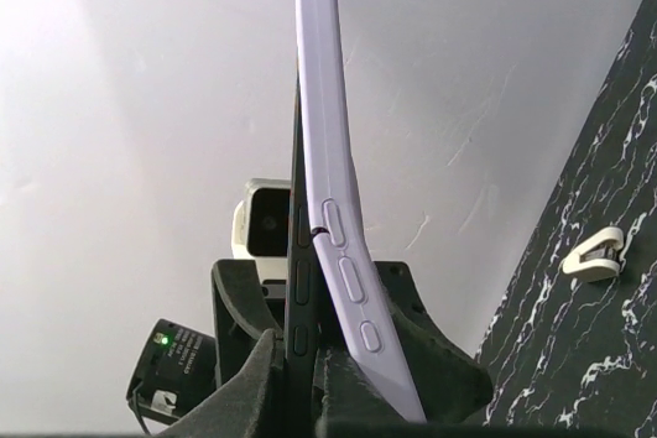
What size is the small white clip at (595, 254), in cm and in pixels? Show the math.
Real size ~ 4.9 cm
Opposite edges: (568, 254), (618, 254)
Size in the image = 618 - 568 = 50 px
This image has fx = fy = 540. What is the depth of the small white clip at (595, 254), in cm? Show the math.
Distance = focal length * real size / size in the image = 540 * 4.9 / 50 = 52.9 cm
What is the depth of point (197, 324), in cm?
75.8
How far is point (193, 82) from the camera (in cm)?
69.5
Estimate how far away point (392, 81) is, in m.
0.71
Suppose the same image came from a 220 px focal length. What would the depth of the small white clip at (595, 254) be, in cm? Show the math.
Distance = focal length * real size / size in the image = 220 * 4.9 / 50 = 21.6 cm
